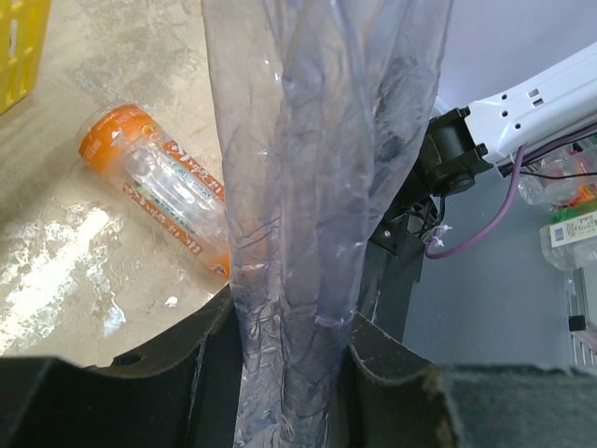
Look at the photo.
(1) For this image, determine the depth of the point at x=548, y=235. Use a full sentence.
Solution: By my estimate, the point at x=548, y=235 is 28.1 in from the camera.
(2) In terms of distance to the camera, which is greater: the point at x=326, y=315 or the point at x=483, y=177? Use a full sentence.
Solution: In terms of distance to the camera, between the point at x=326, y=315 and the point at x=483, y=177 the larger belongs to the point at x=483, y=177.
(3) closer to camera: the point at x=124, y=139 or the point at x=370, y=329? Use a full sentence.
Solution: Comparing how far the point at x=124, y=139 and the point at x=370, y=329 are from the camera, the nearer is the point at x=370, y=329.
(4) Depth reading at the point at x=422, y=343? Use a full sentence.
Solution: The distance between the lens and the point at x=422, y=343 is 17.9 in.
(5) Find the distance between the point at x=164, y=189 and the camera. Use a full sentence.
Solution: The range from the camera to the point at x=164, y=189 is 11.5 in.
